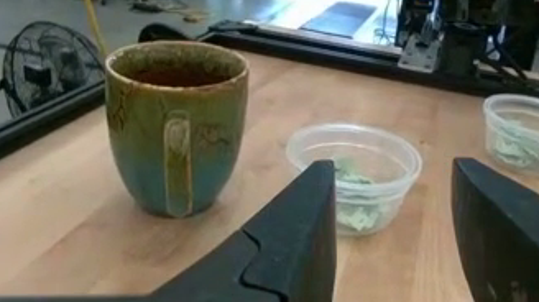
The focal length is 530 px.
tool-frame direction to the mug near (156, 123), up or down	Down
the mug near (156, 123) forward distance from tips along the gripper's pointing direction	0.217 metres
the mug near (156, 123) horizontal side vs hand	Left
